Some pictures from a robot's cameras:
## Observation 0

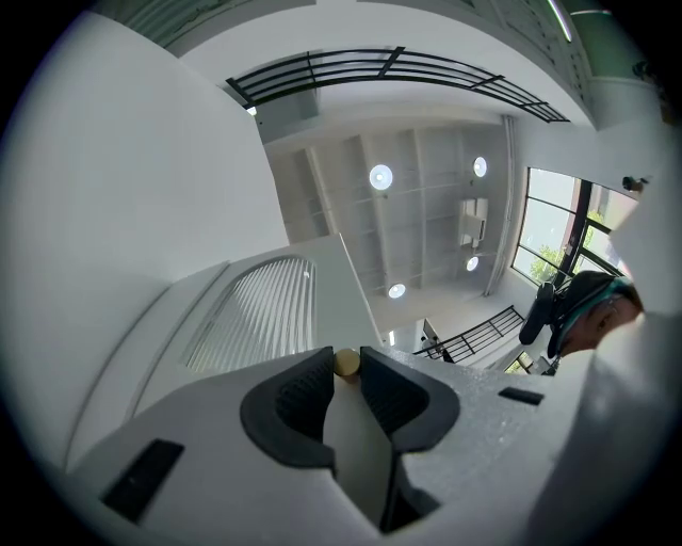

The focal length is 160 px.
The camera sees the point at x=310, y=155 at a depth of 3.61m.
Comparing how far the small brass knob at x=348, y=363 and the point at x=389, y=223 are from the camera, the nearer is the small brass knob at x=348, y=363.
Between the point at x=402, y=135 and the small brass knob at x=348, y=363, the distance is 5.17m.
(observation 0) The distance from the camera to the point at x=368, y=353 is 0.10m.
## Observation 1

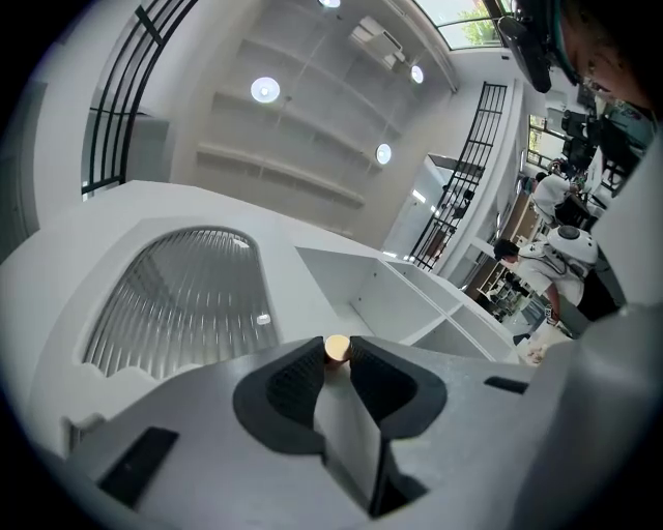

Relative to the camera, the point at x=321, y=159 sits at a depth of 4.03m.
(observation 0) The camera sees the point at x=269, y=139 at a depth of 2.42m.
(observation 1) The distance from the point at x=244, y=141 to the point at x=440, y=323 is 4.74m.
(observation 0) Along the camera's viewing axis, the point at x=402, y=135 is 3.40m out.
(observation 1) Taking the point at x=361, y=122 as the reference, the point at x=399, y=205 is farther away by 1.47m.
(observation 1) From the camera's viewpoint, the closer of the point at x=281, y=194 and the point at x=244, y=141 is the point at x=244, y=141.
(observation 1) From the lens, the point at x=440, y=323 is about 0.35m away.
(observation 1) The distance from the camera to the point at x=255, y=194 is 3.81m.
